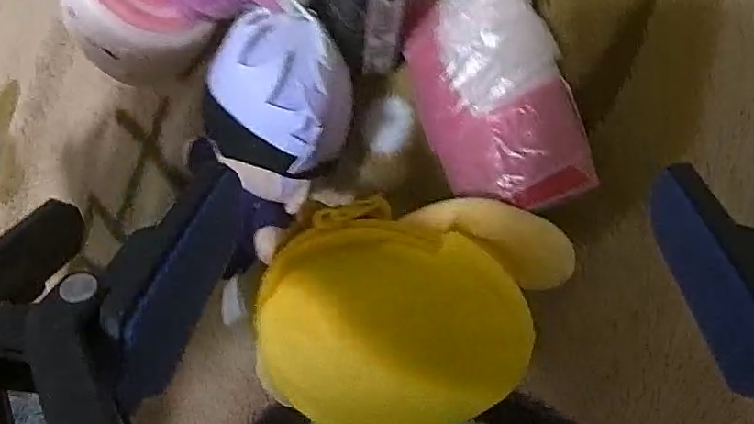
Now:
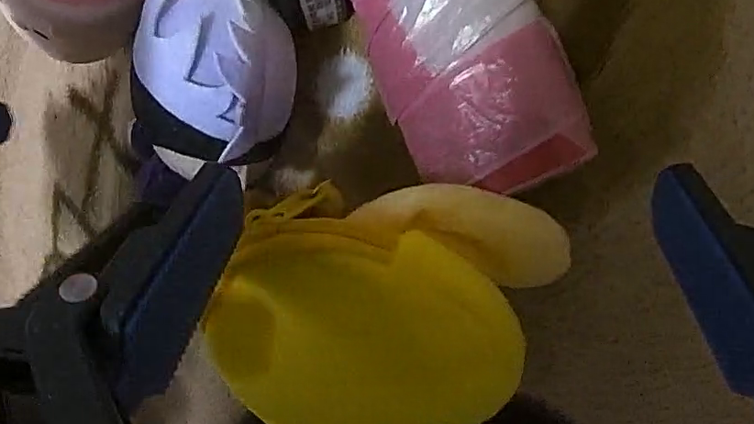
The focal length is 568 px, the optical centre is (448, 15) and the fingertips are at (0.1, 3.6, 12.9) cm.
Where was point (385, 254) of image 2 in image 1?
[433, 248]
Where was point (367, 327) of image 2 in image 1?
[412, 305]
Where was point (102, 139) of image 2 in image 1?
[147, 156]
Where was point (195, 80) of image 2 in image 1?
[277, 103]
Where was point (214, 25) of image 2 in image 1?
[296, 60]
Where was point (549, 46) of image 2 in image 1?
[566, 98]
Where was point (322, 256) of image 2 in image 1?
[379, 248]
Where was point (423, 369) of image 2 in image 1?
[453, 345]
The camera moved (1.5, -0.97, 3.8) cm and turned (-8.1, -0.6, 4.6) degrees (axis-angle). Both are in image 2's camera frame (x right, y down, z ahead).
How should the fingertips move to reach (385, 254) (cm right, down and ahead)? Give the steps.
In image 1: (433, 248)
Lens distortion: noticeable, but triangulation still works here
Corrected for the turn = (433, 248) rotated by (8.1, 0.6, -4.6) degrees = (454, 159)
Disparity in y = 159 - 254 = -95 px
Pixels from centre = 159 - 15 = 144 px
Depth = (focal length * move down - pixels from centre * move ahead) / disparity = (568 * (-0.97) - 144 * 3.8) / (-95) = (-550.96 - 547.2) / (-95) = -1098.16 / (-95) = 11.6 cm
Right of the camera ≈ -1.4 cm
Down from the camera ≈ 5.2 cm
From the fingertips = (right, down, depth) - fingertips = (-1.4, 5.2, 11.6) - (0.1, 3.6, 12.9) = (-1.5, 1.6, -1.3) cm
Between the fingers? maybe
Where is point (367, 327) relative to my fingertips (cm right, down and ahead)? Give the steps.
In image 1: (412, 305)
Lens distortion: noticeable, but triangulation still works here
Corrected for the turn = (412, 305) rotated by (8.1, 0.6, -4.6) degrees = (439, 212)
Disparity in y = 212 - 327 = -115 px
Pixels from centre = 212 - 15 = 197 px
Depth = (focal length * move down - pixels from centre * move ahead) / disparity = (568 * (-0.97) - 197 * 3.8) / (-115) = (-550.96 - 748.6) / (-115) = -1299.56 / (-115) = 11.3 cm
Right of the camera ≈ -1.8 cm
Down from the camera ≈ 7.0 cm
From the fingertips = (right, down, depth) - fingertips = (-1.8, 7.0, 11.3) - (0.1, 3.6, 12.9) = (-1.9, 3.4, -1.6) cm
Between the fingers? no
